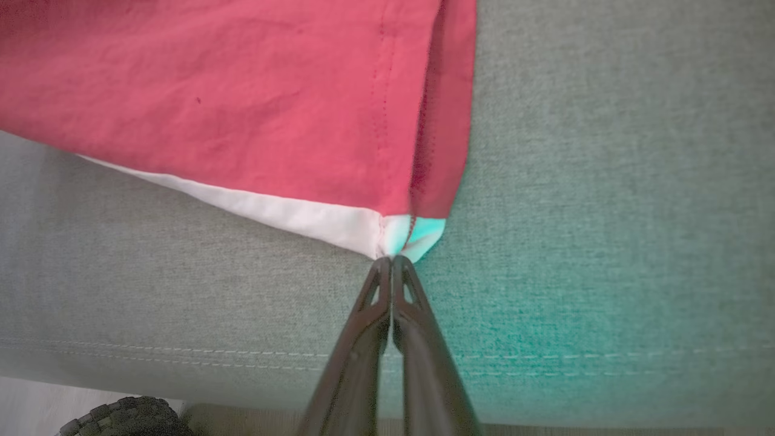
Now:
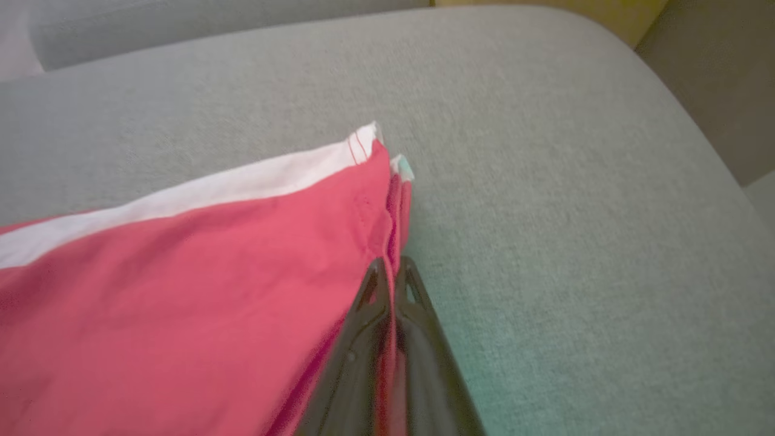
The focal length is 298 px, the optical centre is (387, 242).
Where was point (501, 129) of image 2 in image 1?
out of view
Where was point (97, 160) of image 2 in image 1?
out of view
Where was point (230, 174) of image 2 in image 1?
out of view
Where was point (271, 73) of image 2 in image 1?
out of view
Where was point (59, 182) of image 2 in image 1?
out of view
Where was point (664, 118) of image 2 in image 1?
out of view
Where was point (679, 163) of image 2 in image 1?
out of view
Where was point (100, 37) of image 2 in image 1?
out of view
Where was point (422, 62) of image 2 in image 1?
out of view
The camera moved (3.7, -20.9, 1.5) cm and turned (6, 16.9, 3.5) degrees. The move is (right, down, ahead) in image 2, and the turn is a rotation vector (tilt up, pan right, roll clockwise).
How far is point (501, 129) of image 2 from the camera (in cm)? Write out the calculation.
Same point in image 1: out of view, so can't triangulate
Depth by eye ~ 18.9 cm
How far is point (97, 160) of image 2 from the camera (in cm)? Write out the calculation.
Same point in image 1: out of view, so can't triangulate
Depth by eye ~ 18.5 cm
